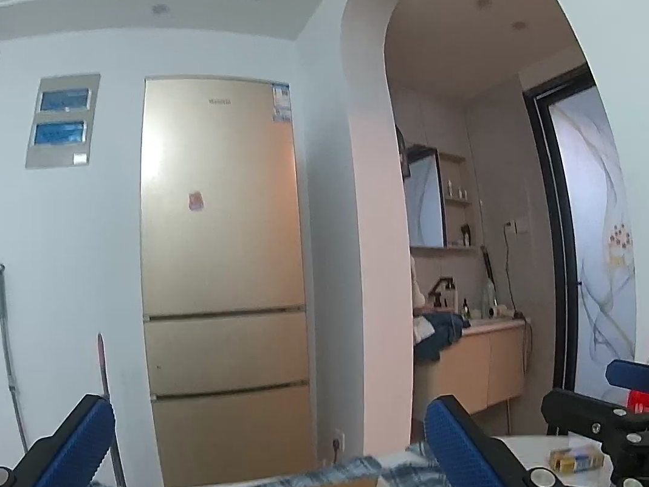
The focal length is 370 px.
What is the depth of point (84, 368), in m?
1.48
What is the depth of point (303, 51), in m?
1.73
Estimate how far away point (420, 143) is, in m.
2.00
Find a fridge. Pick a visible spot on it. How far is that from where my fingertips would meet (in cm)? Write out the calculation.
Where the fingertips would meet: at (270, 385), depth ~ 13.1 cm
Fridge: at (225, 327), depth ~ 115.1 cm
Ahead = object depth - fingertip depth = 115.1 - 13.1 = 102.0 cm
Right of the fingertips ~ -14.0 cm
Down from the fingertips ~ 8.6 cm
Total distance = sqrt(ahead**2 + right**2 + down**2) = sqrt(102.0**2 + (-14.0)**2 + 8.6**2) = 103.3 cm
